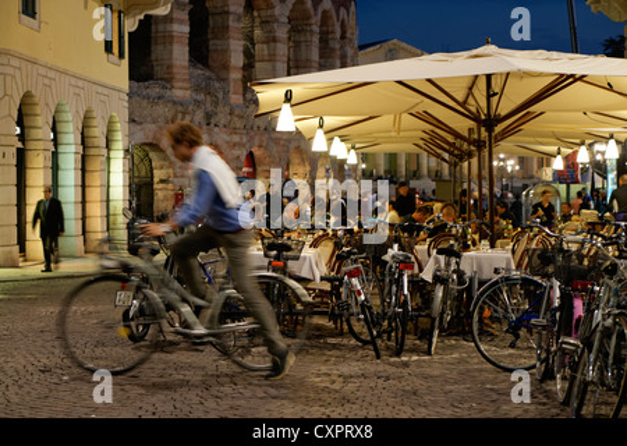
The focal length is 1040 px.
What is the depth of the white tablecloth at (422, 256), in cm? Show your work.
Opposite edges: (420, 243), (423, 268)
Physical size ≈ 27.4 cm
Size in the image = sqrt((423 - 420)^2 + (268 - 243)^2) = 25 px
Distance from the camera = focal length * physical size / size in the image = 1040 * 27.4 / 25 = 1139.8 cm
